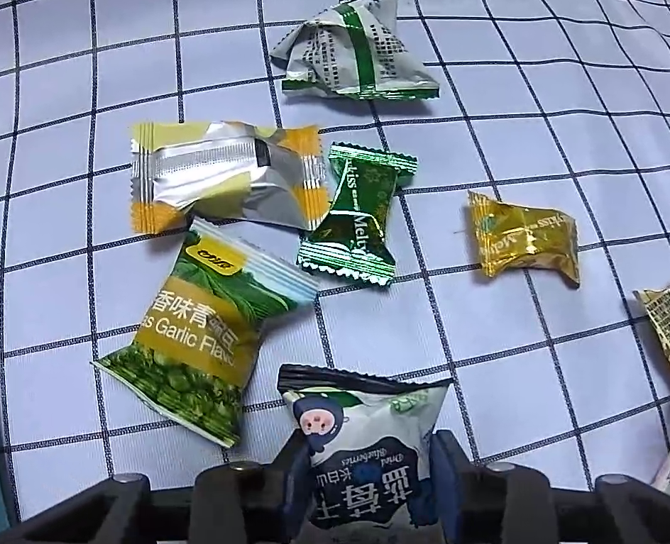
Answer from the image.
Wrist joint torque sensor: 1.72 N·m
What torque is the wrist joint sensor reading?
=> 1.72 N·m
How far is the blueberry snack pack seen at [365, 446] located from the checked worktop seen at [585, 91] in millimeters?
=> About 218 mm
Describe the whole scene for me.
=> Several small wrapped snacks and candies are spread out on a white cloth with a dark grid pattern. They include green, gold, silver and white wrappers, some with Chinese and English text. Dark gripper fingers are visible at the bottom of the view, next to a dried blueberry packet.
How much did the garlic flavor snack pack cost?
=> Can't tell from the photo.
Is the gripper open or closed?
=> The gripper is open, with its fingers apart on either side of a packet.
